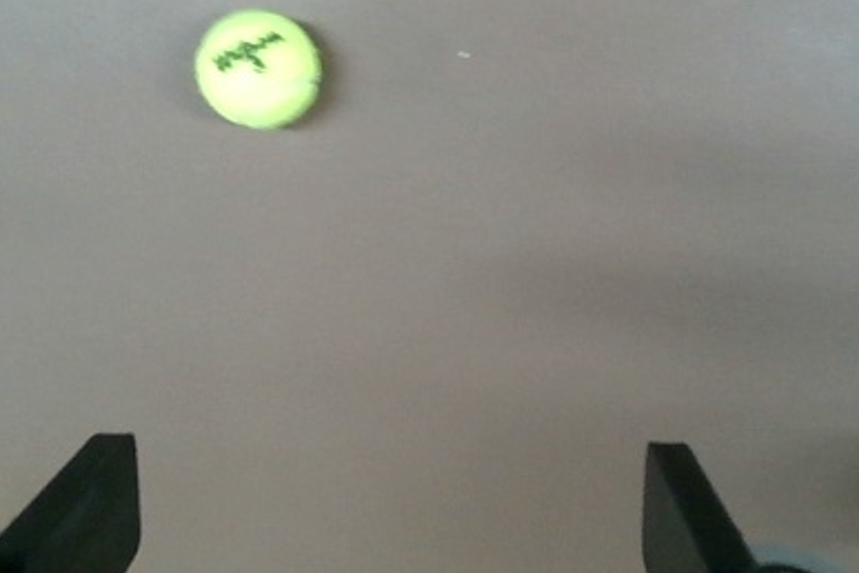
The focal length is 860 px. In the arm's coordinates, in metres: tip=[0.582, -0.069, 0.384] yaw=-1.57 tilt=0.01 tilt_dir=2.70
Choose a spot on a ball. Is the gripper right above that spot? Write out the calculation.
Ball: pixel (258, 65)
Spot straight below the gripper: (433, 203)
Error right in the image: about -0.095 m
Error up in the image: about 0.089 m
Image right, in the arm's axes = (cos(yaw), sin(yaw)) = (cos(-1.57), sin(-1.57)) = (0.001, -1.000)
Image up, in the arm's axes = (-sin(yaw), cos(yaw)) = (1.000, 0.001)
Move = error right * image right + error up * image up = -0.095 * (0.001, -1.000) + 0.089 * (1.000, 0.001) = (0.089, 0.095) m
New position = tip + move = (0.582, -0.069) + (0.089, 0.095) = (0.671, 0.026) m
Distance to move = sqrt(0.089^2 + 0.095^2) = 0.130 m
Lined up (within 0.02 m)? 0.130 >= 0.02, so no
